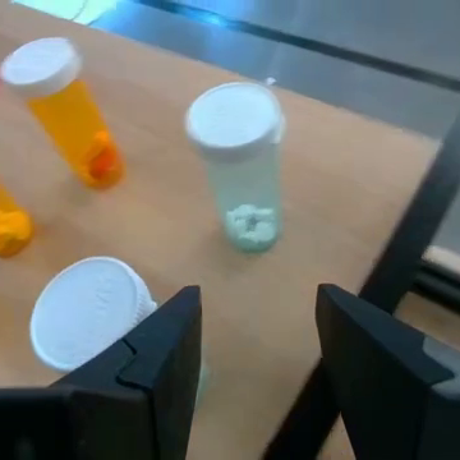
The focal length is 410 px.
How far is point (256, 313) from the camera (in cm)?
15.0
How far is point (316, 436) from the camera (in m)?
0.095
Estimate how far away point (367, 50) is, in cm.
171.3
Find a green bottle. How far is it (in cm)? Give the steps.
Location: (93, 313)
Edges: (32, 348), (136, 272)
Size in the image = √((136 - 32)² + (348 - 272)²) = 129 px
Actual size ≈ 2.6 cm
Depth = focal length · actual size / size in the image = 410 · 2.6 / 129 = 8.3 cm
